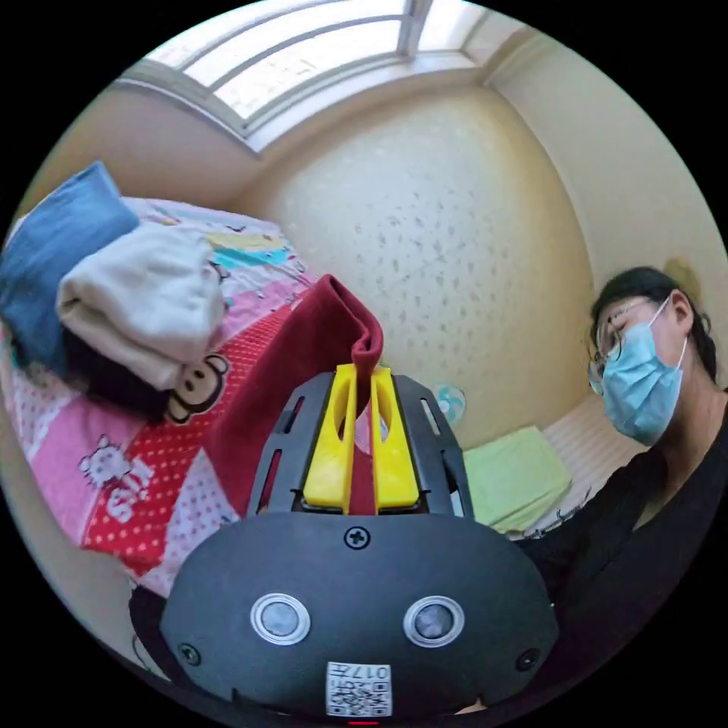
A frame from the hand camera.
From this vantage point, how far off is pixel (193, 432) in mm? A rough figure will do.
258
